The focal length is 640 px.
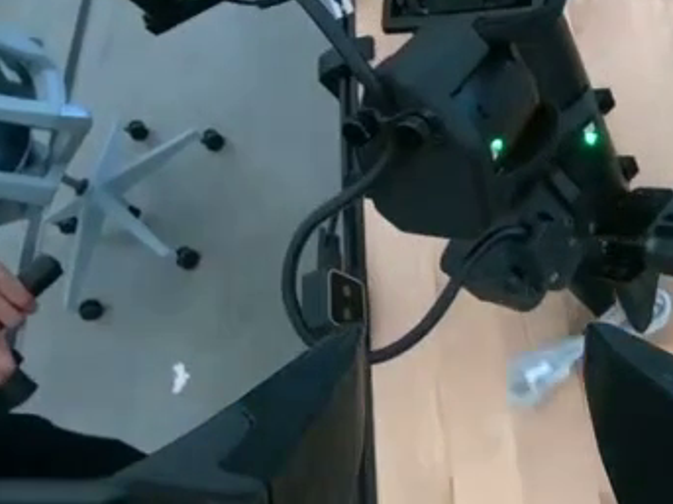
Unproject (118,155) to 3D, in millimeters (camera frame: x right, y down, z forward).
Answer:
(-681, -307, 2116)

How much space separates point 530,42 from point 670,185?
0.677 feet

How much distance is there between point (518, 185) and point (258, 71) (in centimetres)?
193.1

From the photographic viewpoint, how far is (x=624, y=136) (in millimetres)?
423

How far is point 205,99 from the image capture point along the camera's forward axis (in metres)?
2.173

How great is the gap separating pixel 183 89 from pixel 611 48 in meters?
1.987

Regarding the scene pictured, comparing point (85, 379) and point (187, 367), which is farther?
point (85, 379)

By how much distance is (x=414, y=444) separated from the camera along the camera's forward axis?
1.438ft

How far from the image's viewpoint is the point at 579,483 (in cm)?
37.0

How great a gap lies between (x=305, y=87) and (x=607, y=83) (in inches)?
61.61

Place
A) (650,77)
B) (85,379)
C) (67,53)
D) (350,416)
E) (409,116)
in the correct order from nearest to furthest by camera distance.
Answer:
(350,416) < (409,116) < (650,77) < (85,379) < (67,53)

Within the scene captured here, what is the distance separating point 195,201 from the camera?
2.022 m

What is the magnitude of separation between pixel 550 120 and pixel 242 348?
1527mm

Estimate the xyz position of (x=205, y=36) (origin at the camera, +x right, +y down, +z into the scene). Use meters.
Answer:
(-0.454, -0.762, 2.296)

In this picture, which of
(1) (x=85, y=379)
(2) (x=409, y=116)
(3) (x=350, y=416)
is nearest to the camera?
(3) (x=350, y=416)

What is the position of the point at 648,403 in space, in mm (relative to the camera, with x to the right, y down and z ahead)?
(41, 20, 79)

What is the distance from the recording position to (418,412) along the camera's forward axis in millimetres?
444

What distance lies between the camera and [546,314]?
414 millimetres

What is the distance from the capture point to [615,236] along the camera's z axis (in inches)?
11.56

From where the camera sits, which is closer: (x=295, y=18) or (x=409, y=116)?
(x=409, y=116)

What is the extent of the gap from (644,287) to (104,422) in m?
1.860

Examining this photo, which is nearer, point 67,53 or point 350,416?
point 350,416

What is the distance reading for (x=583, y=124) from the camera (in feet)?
0.954
